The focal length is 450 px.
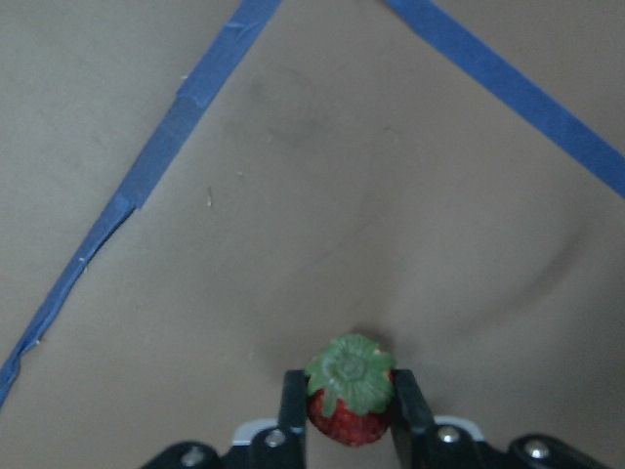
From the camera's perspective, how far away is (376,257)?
155 millimetres

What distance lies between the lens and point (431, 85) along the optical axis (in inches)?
5.68

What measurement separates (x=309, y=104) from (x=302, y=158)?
18mm

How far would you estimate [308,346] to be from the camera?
0.161 metres

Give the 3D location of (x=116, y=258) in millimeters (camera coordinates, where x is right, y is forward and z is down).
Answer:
(-69, 158, 8)

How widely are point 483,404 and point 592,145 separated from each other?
3.78 inches

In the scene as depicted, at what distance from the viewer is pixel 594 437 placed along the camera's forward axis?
0.164m

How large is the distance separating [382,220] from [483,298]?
0.045 m

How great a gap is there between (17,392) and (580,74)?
225 mm

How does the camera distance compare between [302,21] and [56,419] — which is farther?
[56,419]

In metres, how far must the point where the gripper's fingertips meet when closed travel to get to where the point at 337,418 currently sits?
0.023

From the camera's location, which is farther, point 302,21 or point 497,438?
point 497,438

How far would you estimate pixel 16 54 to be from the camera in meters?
0.146

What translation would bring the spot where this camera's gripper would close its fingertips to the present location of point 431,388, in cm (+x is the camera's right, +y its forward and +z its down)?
(3.0, 0.2, -0.3)

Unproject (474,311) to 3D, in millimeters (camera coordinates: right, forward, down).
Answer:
(56, 157, 26)

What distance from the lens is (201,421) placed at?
0.168m

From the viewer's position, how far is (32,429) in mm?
170

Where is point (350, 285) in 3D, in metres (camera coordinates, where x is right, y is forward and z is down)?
(0.013, 0.157, 0.017)

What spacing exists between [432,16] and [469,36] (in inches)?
0.52

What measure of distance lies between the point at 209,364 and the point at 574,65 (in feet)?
0.517

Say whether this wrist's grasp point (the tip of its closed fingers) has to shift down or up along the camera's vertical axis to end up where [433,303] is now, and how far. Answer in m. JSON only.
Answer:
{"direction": "up", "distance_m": 0.034}

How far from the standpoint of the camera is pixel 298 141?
14.9 centimetres

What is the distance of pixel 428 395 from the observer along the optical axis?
0.163 meters

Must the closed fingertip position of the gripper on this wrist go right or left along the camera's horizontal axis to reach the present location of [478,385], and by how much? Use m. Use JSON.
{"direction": "right", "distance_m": 0.047}
